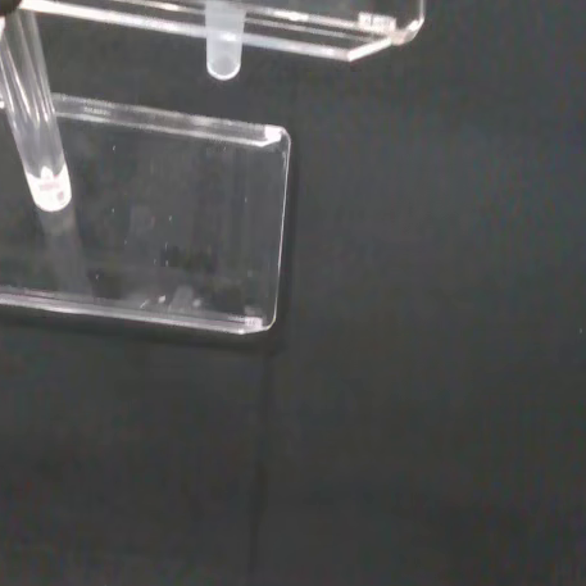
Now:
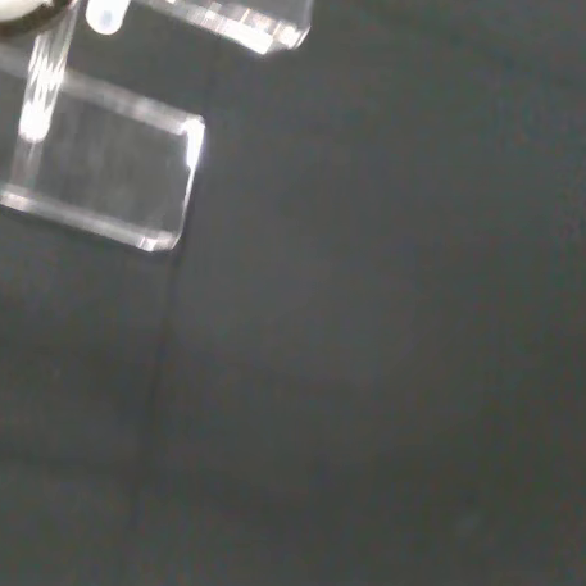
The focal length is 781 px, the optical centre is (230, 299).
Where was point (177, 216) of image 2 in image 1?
[270, 274]
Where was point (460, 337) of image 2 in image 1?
out of view
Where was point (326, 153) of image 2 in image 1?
[484, 123]
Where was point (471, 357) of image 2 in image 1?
out of view
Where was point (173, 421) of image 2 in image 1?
out of view
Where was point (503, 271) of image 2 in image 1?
out of view
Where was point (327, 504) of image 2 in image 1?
out of view
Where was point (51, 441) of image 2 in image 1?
out of view
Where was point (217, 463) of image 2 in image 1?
out of view
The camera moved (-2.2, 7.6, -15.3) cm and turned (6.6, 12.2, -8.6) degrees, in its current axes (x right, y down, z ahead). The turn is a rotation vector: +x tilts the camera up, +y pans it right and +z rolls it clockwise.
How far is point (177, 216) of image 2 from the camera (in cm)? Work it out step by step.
Match in image 1: (270, 274)
Lens distortion: small
Without the rotation = (270, 274) rotated by (-6.6, -12.2, 8.6) degrees = (99, 358)
Shift in y = 358 - 216 = 142 px
Pixels from centre = 358 - 299 = 59 px
Depth = (focal length · move down - pixels from centre · move ahead) / shift = (781 · 7.6 - 59 · (-15.3)) / 142 = (5935.6 - (-902.7)) / 142 = 6838.3 / 142 = 48.2 cm
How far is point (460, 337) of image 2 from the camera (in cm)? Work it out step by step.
Match in image 1: out of view, so can't triangulate
Depth ≈ 53.1 cm
